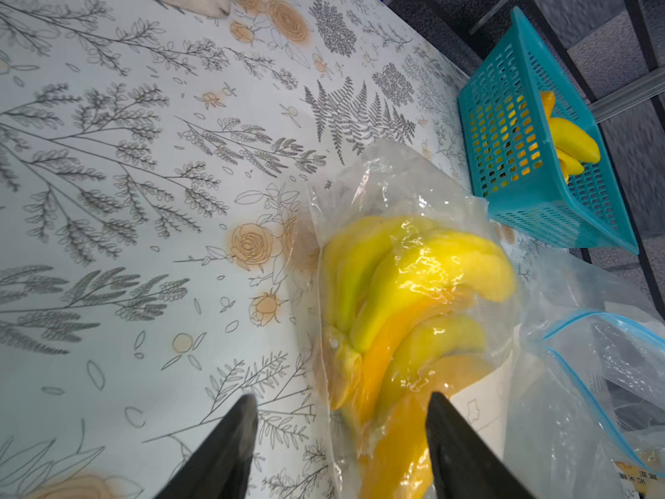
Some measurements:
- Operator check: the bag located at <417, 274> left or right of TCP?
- right
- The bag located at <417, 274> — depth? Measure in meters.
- 0.149 metres
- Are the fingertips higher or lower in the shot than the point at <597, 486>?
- higher
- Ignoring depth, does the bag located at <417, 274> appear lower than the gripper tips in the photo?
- no
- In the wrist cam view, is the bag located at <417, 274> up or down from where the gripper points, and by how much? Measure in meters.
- up: 0.009 metres
